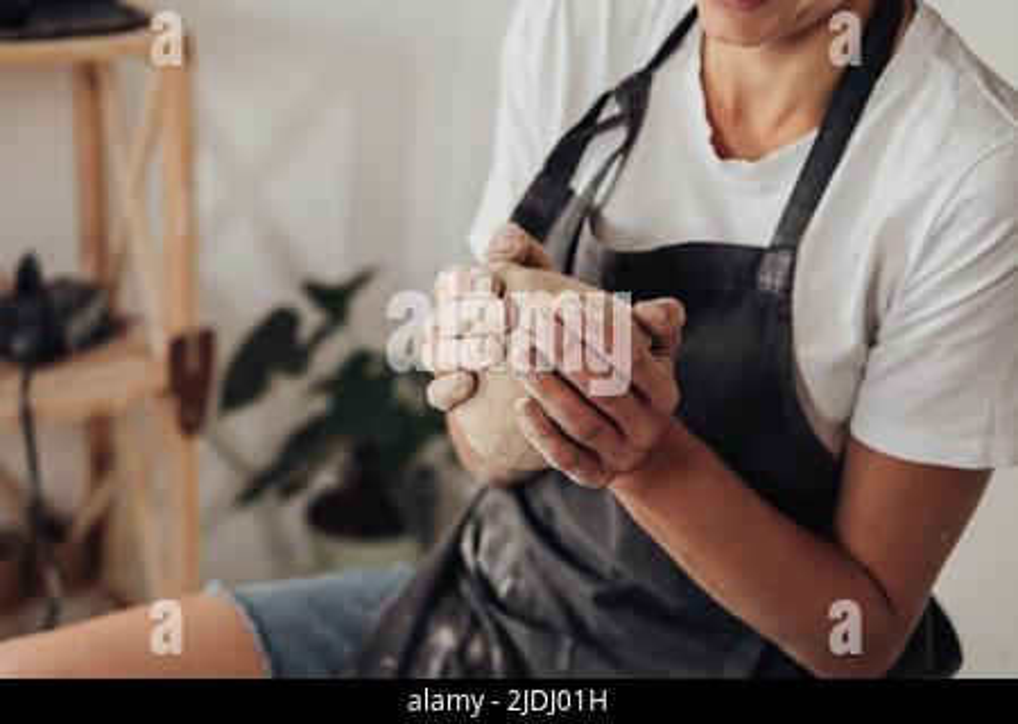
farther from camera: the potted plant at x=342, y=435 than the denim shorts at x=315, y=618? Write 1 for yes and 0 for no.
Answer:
1
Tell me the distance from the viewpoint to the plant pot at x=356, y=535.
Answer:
About 9.5 feet.
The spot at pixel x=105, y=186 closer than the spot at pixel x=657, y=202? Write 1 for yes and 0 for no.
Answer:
0
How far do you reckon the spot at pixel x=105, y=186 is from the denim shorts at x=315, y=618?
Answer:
Around 3.4 feet, point to point.
